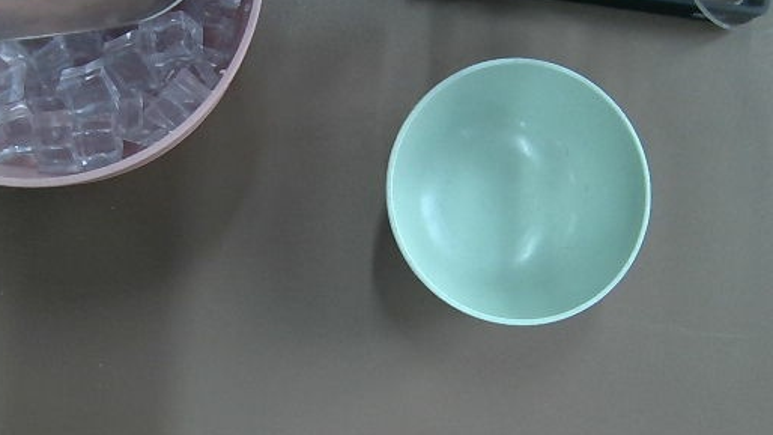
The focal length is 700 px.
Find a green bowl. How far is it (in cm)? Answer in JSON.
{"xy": [518, 179], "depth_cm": 39.6}
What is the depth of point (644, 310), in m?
0.405
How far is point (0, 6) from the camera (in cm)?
30.5
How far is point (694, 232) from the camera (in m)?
0.409
